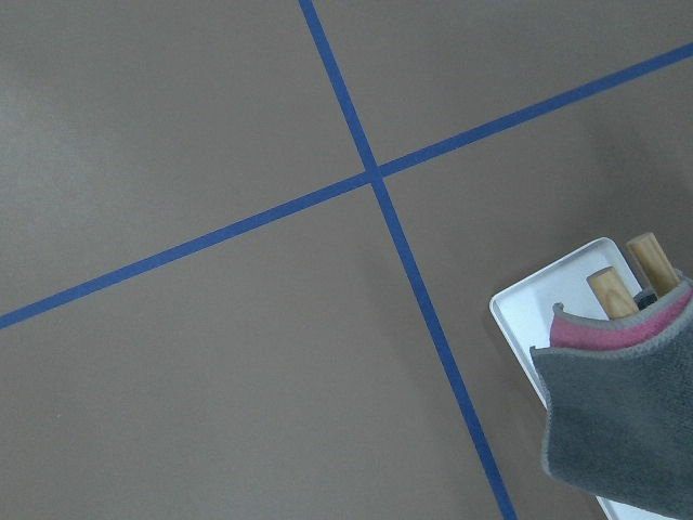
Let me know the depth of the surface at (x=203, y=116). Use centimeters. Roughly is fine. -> Around 41 centimeters.
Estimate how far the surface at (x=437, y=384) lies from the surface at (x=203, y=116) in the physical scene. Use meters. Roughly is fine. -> Around 0.28 meters.
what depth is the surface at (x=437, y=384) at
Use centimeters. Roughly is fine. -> Around 39 centimeters.
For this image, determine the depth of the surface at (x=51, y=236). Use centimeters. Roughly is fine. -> Around 41 centimeters.
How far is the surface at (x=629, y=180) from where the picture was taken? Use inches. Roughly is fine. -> Around 15 inches.
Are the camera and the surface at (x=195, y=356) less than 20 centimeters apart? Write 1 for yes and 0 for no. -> 0
